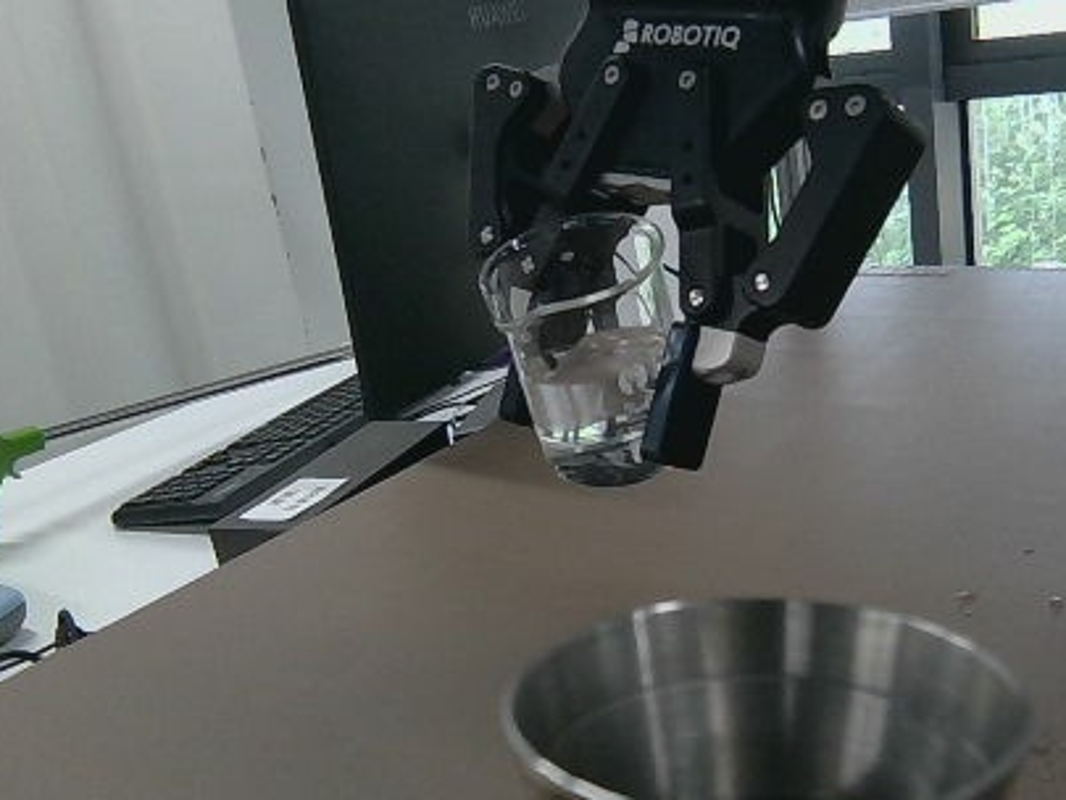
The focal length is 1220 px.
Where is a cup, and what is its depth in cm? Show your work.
Pixel: (577, 290)
Opposite edges: (558, 227), (647, 475)
Apparent size = √((647 − 558)² + (475 − 227)²) = 263 px
True size ≈ 7.0 cm
Depth = focal length × true size / apparent size = 1220 × 7.0 / 263 = 32.5 cm
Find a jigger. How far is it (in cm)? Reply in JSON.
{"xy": [769, 777], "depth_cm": 19.3}
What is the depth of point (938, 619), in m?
0.583
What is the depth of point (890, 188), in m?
0.310
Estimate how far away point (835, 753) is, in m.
0.196
